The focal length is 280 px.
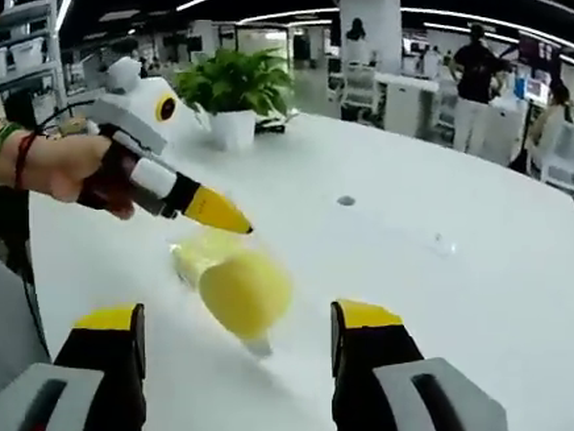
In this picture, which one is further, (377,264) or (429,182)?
(429,182)

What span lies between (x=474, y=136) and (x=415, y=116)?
2.575 ft

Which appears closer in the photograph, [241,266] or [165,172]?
[165,172]

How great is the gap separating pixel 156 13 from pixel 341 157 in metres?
6.081

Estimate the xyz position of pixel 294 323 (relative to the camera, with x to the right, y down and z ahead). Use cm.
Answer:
(1.3, 13.9, 34.0)

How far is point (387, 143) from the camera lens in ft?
3.024

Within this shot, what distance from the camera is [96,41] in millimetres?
3979

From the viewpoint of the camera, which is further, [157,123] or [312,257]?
[312,257]

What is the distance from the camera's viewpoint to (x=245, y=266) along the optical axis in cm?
21.7

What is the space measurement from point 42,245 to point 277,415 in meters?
0.550

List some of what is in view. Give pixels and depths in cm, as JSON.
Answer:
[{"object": "yellow block", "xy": [244, 291], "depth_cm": 21.4}, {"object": "white table", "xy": [446, 268], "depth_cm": 41.1}]

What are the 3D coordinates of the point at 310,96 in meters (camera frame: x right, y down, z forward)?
(0.490, -2.199, 4.899)

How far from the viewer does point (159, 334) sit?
309mm

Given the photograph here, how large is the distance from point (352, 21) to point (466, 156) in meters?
5.167

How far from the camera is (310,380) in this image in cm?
27.2

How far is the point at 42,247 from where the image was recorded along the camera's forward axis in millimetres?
412

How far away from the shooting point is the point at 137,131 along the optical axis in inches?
8.20

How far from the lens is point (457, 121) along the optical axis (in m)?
2.275
